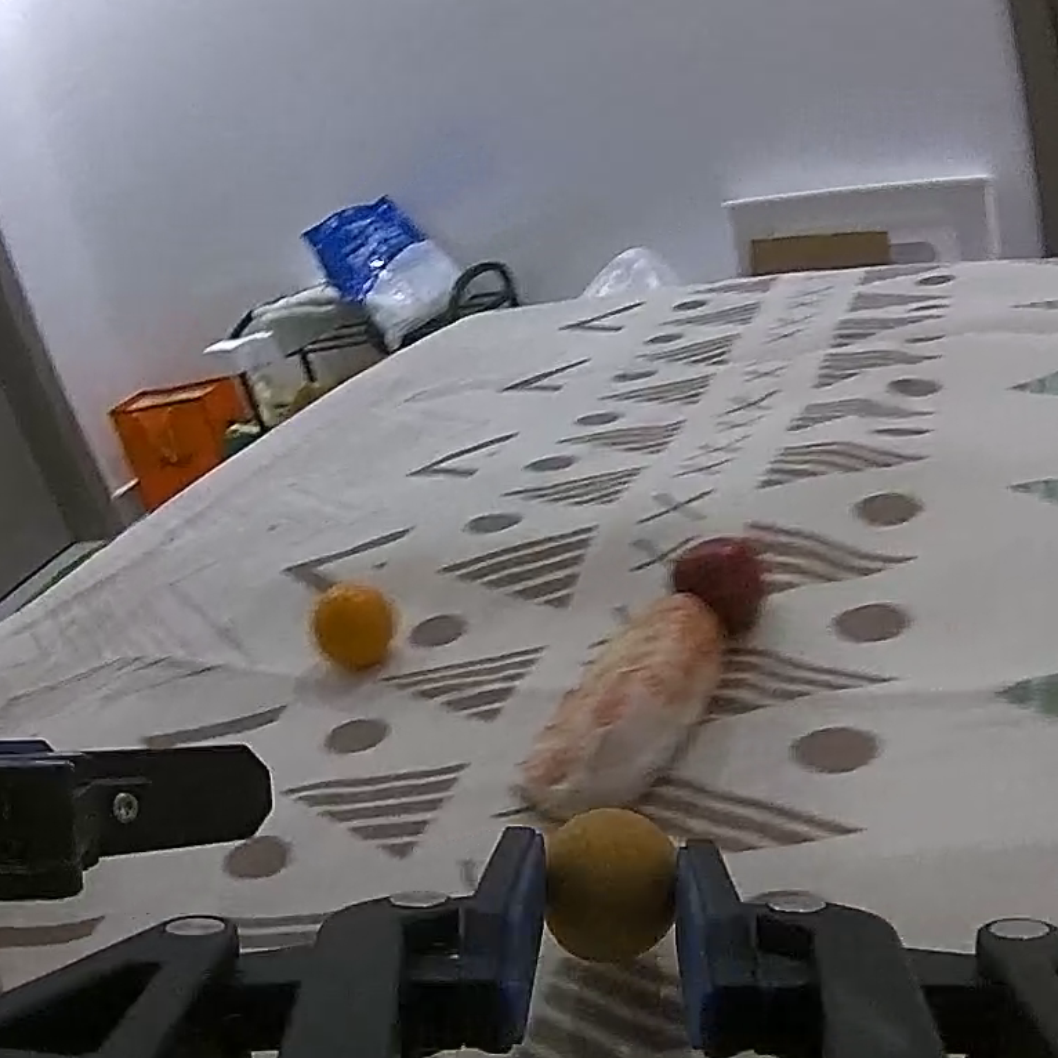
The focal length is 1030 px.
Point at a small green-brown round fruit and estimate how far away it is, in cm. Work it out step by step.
Position in the image: (607, 903)
Edge pixels: (608, 962), (611, 808)
Apparent size = sqrt((611 - 608)**2 + (962 - 808)**2) = 154 px
True size ~ 2.2 cm
Distance = focal length * true size / apparent size = 1030 * 2.2 / 154 = 14.7 cm
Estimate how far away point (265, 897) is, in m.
0.21
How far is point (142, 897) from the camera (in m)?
0.22
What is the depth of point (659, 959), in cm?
17.8
